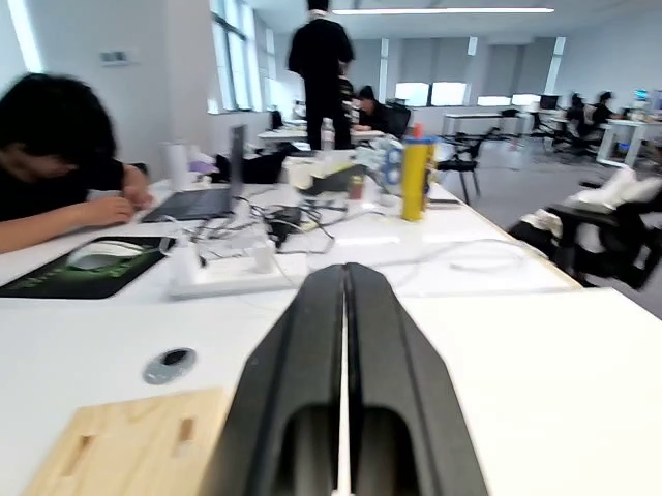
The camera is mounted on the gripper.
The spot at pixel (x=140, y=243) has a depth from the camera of 73.9 centimetres.
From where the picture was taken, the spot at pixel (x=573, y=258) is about 127.2 centimetres away.
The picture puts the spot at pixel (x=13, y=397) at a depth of 34.1 centimetres.
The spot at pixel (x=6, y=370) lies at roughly 37.9 centimetres from the camera.
